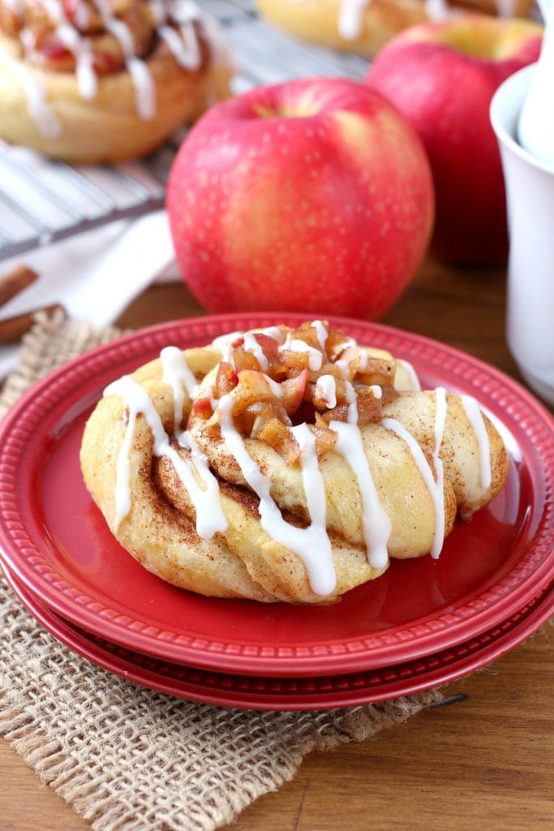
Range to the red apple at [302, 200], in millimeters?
470 mm
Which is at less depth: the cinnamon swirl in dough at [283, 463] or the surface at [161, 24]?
the cinnamon swirl in dough at [283, 463]
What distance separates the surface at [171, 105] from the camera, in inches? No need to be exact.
23 in
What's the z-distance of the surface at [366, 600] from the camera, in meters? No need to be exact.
0.38 m
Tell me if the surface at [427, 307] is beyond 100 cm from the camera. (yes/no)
no
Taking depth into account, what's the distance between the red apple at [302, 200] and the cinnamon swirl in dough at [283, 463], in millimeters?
124 mm
